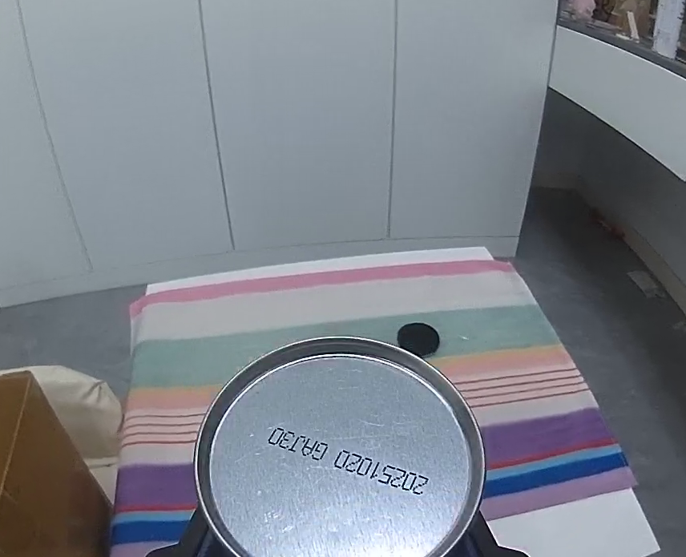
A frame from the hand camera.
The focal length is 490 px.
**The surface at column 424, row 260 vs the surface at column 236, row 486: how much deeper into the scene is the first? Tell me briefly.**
Looks like 68.3 centimeters.

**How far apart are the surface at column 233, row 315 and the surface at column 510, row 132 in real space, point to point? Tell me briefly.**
Around 104.9 centimeters.

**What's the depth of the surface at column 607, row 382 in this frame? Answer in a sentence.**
That's 115.7 centimeters.

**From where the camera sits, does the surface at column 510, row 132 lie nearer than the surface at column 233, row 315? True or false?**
False.

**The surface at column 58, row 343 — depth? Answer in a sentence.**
It's about 129.1 centimeters away.

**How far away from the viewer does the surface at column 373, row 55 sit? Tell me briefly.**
118.4 centimeters or so.

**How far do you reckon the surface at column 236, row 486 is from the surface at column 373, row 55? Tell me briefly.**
About 126.7 centimeters apart.

